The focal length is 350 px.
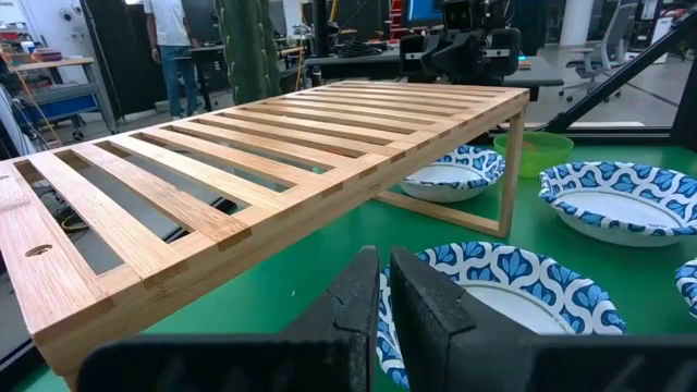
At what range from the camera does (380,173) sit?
199mm

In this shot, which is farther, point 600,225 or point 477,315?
point 600,225

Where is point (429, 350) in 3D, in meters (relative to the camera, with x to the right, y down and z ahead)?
(0.015, 0.028, 0.067)

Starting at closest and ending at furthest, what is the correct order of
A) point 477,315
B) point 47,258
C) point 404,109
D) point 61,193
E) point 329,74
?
point 477,315
point 47,258
point 61,193
point 404,109
point 329,74

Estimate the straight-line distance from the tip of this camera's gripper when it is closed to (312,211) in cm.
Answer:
6.4

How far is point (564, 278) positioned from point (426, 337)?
0.897 ft

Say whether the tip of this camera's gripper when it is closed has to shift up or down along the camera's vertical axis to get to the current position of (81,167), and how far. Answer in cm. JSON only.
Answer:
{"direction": "up", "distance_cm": 4.2}

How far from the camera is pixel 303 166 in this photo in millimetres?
219

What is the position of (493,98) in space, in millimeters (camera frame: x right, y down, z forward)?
(133, -95, 328)

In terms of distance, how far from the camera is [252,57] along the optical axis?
1.479 feet

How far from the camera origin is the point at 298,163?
22.0cm

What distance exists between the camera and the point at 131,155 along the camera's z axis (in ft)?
0.821

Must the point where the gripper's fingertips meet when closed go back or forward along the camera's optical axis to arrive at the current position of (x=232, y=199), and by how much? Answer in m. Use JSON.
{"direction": "forward", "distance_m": 0.060}

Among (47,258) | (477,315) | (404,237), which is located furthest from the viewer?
(404,237)

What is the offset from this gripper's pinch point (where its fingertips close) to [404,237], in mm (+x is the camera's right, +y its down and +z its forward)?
(55, 28, 325)

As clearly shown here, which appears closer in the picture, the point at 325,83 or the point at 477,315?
the point at 477,315

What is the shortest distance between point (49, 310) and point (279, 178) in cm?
10.7

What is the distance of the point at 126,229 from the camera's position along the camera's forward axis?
0.144 meters

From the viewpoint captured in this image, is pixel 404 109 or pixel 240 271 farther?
pixel 404 109

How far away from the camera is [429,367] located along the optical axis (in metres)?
0.067

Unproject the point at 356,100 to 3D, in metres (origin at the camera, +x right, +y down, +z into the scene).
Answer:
(0.005, -0.102, 0.362)

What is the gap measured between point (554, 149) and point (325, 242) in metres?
0.434

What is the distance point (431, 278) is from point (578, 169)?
50.2 centimetres

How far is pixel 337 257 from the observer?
0.411m

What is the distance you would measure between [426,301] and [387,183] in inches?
5.51

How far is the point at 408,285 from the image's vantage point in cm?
7.9

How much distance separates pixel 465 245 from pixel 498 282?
4.3 cm
